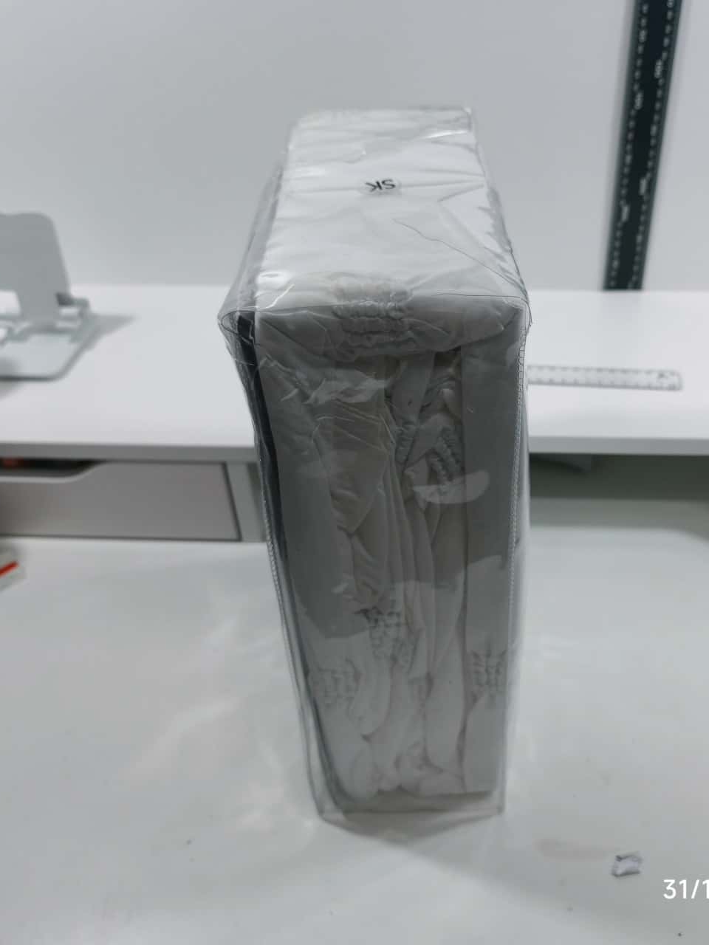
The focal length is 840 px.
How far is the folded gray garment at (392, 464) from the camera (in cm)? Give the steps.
Edges: (375, 111), (375, 812)
Real size ≈ 40.0 cm
Size in the image = 812 − 111 = 701 px
Depth = focal length × real size / size in the image = 840 × 40.0 / 701 = 47.9 cm
